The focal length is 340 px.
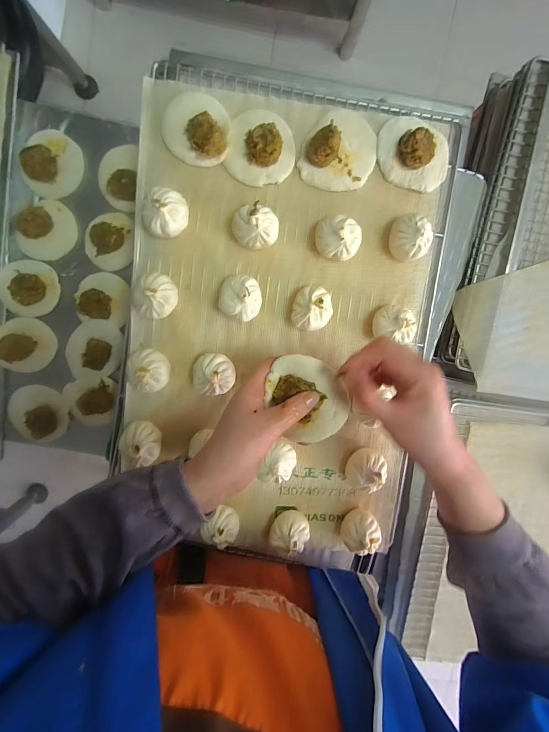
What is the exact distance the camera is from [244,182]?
0.41m

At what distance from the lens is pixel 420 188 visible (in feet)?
1.35

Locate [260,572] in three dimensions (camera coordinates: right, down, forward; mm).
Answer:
(-18, 273, 481)

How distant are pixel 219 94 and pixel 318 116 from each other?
12.4cm

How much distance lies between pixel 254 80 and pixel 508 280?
40.8cm

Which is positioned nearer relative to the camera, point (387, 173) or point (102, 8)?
point (387, 173)

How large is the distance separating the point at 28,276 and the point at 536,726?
691 mm

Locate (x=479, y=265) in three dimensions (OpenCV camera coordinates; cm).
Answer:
(27.2, -13.6, 43.6)

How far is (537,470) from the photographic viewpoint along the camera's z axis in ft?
1.67

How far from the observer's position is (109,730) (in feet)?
0.66

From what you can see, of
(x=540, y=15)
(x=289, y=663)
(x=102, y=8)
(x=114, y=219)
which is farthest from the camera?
(x=540, y=15)

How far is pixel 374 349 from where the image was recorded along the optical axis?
0.30m

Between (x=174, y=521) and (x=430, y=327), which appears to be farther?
(x=430, y=327)

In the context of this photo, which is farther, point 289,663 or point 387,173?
point 387,173

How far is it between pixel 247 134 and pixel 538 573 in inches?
20.62

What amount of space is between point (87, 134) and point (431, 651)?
0.91m

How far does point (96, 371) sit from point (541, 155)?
0.67m

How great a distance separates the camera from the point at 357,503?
0.50 m

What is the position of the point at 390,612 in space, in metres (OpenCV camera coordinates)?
(0.178, 0.373, 0.551)

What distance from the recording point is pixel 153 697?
228 millimetres

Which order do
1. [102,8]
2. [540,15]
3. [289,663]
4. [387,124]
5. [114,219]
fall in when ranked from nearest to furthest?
[289,663]
[387,124]
[114,219]
[102,8]
[540,15]

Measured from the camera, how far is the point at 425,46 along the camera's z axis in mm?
1132

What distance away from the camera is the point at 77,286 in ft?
1.72
